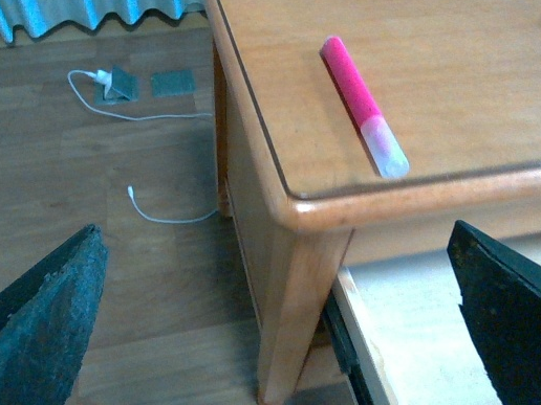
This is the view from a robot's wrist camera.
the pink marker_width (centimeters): 1.6
